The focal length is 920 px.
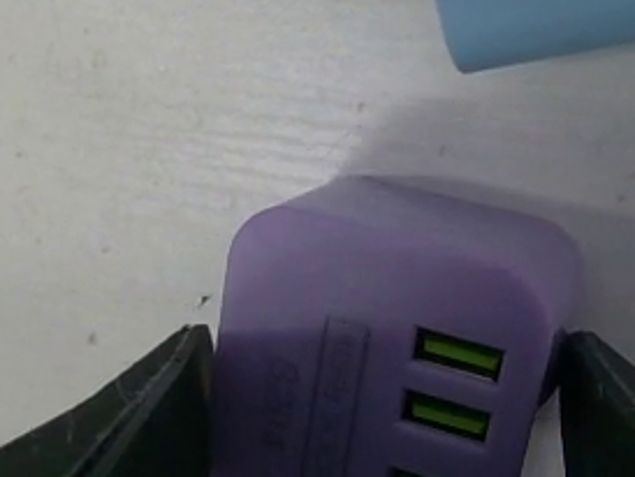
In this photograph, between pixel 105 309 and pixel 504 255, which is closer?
pixel 504 255

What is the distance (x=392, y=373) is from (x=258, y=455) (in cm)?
2.6

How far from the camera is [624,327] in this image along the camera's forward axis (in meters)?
0.15

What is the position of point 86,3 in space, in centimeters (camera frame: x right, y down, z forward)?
(-4.0, -4.2, 16.6)

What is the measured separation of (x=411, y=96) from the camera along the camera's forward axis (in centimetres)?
14.7

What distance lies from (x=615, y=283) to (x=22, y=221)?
0.12 meters

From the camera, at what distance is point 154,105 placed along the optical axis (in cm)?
16.8

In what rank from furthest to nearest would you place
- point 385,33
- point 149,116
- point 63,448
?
point 149,116 → point 385,33 → point 63,448

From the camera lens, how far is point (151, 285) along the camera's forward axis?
0.600 feet

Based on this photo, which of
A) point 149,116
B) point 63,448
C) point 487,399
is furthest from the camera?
point 149,116

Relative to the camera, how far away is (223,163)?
166 mm

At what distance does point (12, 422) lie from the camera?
0.21 m

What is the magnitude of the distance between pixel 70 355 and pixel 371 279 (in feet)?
0.33

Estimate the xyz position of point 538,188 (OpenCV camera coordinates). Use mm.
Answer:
(36, -8, 144)

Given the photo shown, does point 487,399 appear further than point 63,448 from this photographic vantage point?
Yes

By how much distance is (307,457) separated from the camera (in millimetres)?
132

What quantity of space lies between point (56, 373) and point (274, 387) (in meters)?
0.09

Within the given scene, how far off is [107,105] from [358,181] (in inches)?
2.03

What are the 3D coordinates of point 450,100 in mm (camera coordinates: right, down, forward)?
(21, -22, 145)

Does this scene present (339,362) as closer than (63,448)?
No

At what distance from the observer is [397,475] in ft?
0.42

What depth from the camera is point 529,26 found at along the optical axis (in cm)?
11.0

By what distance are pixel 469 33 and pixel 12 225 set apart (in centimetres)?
11.5
